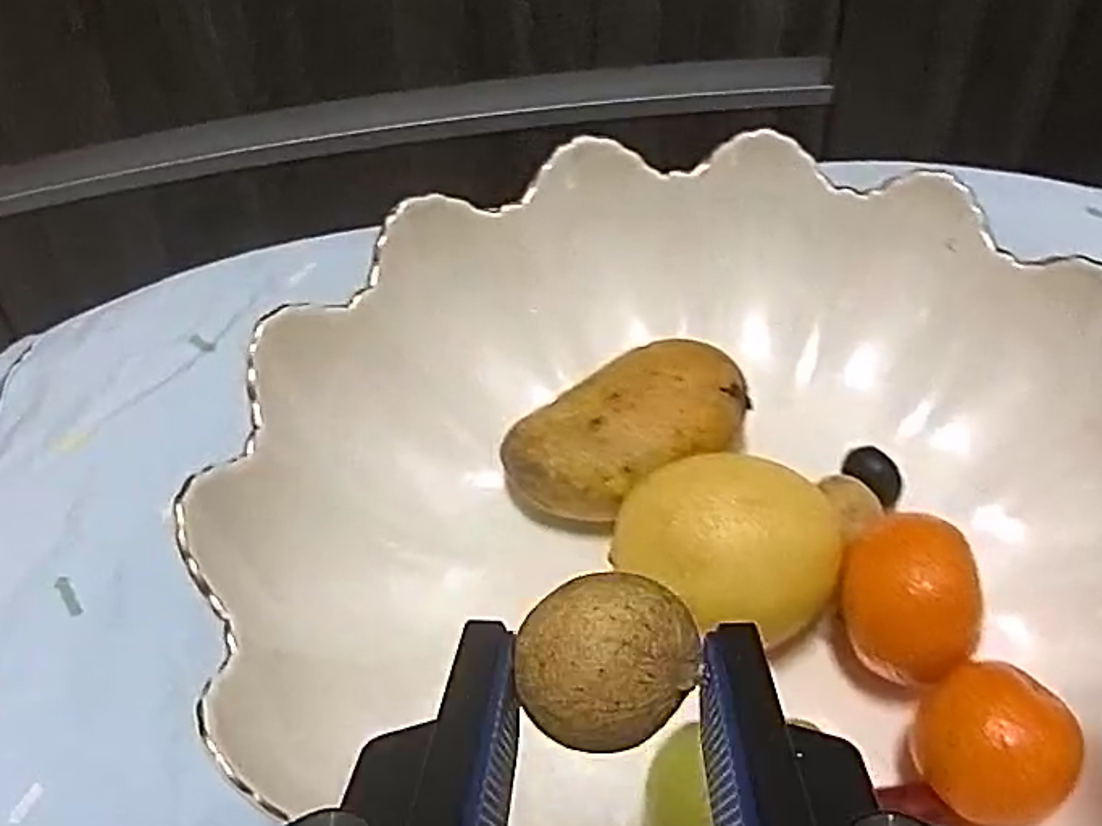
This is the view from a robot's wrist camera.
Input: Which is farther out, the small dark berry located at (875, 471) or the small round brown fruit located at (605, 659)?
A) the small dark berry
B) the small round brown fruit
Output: A
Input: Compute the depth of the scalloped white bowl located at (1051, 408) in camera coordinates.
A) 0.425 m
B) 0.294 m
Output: B
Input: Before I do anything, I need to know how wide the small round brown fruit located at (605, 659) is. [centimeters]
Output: 2.2 cm.
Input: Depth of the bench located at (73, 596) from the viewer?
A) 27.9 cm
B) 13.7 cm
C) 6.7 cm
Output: A
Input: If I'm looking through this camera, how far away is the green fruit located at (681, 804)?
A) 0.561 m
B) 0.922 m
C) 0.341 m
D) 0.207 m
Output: D
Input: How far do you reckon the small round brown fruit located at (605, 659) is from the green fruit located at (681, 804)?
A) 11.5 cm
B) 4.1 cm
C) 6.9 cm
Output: A
